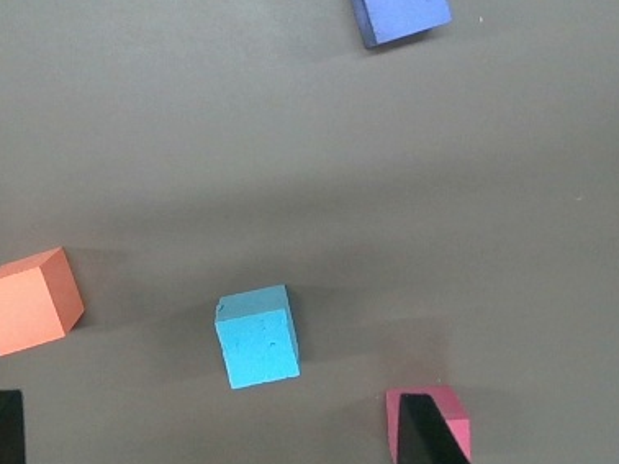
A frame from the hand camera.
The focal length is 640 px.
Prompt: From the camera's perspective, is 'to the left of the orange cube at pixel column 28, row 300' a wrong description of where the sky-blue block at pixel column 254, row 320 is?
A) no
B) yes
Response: B)

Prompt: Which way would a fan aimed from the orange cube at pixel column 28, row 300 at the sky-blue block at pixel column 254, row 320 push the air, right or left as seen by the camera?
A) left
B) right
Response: B)

